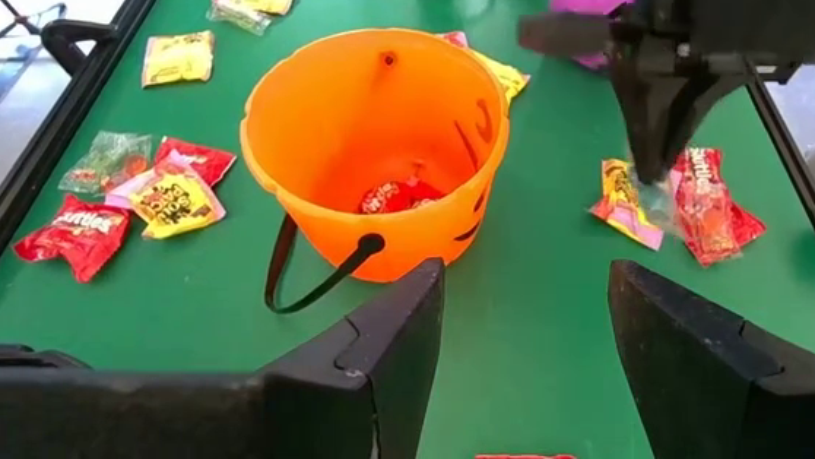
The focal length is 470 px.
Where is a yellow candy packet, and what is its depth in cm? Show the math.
Position in the image: (178, 54)
Edge pixels: (144, 62), (212, 55)
Size in pixels = sqrt((212 - 144)^2 + (62 - 55)^2) = 68 px
Actual size ≈ 7.7 cm
Depth = focal length * actual size / size in pixels = 470 * 7.7 / 68 = 53.2 cm
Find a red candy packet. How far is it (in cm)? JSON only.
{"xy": [81, 237], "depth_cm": 39.3}
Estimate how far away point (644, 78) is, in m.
0.263
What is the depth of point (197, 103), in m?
0.504
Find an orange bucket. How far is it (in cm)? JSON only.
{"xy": [377, 110], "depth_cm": 41.0}
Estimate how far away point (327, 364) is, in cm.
6.0
